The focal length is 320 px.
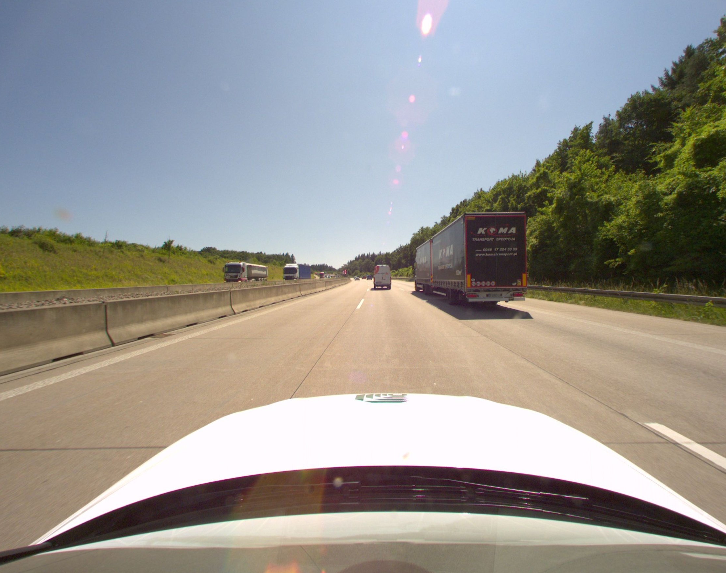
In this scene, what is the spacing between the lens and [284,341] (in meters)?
7.82

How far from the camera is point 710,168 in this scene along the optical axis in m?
12.7

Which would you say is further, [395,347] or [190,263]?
[190,263]

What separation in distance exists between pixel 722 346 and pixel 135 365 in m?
11.5

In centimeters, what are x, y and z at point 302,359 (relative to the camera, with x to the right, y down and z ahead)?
(-110, 134, 605)

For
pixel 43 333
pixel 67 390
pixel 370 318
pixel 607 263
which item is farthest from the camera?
pixel 607 263

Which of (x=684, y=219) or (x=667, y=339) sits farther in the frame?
(x=684, y=219)

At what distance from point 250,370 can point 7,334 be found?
407 centimetres

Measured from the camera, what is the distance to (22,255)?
31311mm

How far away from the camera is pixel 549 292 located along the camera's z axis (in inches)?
753

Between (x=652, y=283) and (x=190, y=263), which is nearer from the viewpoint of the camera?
(x=652, y=283)

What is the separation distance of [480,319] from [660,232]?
1017 cm

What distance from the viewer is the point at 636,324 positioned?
30.3 ft

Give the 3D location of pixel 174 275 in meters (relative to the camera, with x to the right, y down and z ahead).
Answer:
(-28.77, -1.73, 50.25)

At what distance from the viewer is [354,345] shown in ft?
23.5

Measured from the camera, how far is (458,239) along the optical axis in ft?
45.5

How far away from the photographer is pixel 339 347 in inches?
279

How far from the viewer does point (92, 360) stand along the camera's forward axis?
6358 mm

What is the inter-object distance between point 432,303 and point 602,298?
26.2 ft

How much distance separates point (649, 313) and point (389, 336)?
10123 mm

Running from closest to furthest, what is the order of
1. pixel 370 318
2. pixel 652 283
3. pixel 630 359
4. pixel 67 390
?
pixel 67 390 → pixel 630 359 → pixel 370 318 → pixel 652 283

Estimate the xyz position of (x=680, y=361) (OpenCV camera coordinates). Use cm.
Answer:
(545, 126, 527)

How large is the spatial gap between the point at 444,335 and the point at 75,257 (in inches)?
1770
